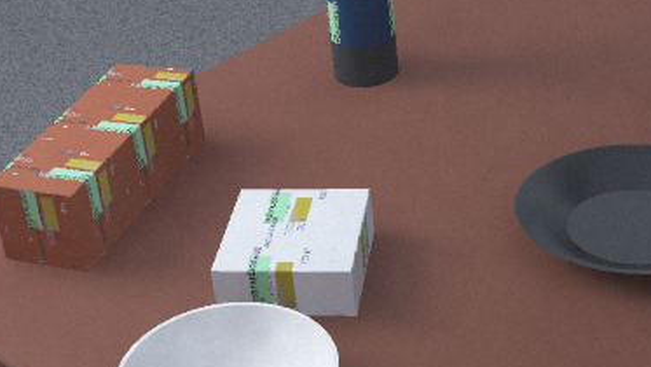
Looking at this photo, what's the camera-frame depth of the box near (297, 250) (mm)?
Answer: 922 millimetres
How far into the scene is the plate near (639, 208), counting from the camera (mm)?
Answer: 986 millimetres
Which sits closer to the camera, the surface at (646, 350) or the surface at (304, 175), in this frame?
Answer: the surface at (646, 350)
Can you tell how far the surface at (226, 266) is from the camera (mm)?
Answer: 914 millimetres
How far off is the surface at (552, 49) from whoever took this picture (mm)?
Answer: 1230 millimetres
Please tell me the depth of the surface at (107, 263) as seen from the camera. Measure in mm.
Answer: 1001 millimetres
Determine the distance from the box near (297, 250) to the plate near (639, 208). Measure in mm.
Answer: 261 millimetres
